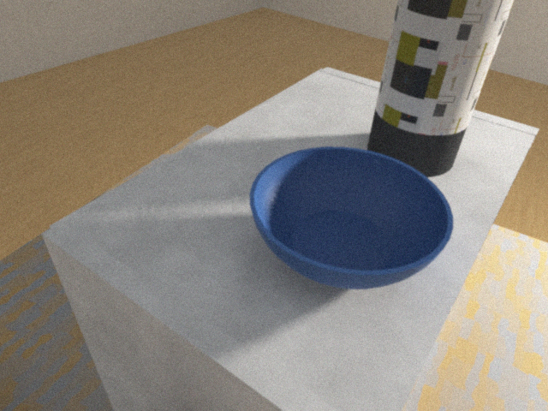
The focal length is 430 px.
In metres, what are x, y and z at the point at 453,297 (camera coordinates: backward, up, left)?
(-0.262, -0.056, -0.108)

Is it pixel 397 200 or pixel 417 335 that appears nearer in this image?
pixel 417 335

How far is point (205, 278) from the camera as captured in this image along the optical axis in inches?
10.43

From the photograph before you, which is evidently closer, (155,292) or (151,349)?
(155,292)

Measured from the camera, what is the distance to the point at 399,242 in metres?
0.29

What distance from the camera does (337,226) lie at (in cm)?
30.2

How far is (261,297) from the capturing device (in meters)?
0.26

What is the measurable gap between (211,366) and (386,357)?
0.304ft

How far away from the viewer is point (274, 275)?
0.27m

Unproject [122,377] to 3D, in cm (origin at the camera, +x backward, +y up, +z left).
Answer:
(-35.6, -14.3, 12.6)

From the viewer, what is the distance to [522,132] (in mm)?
428

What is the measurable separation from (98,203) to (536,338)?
0.58 meters

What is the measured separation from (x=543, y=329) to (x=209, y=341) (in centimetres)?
55.1

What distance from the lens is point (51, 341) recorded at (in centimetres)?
54.5

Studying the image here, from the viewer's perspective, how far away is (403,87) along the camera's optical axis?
1.059ft

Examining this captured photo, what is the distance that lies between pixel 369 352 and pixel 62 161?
86.70 inches

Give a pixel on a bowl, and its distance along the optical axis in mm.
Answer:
(350, 216), 310 mm
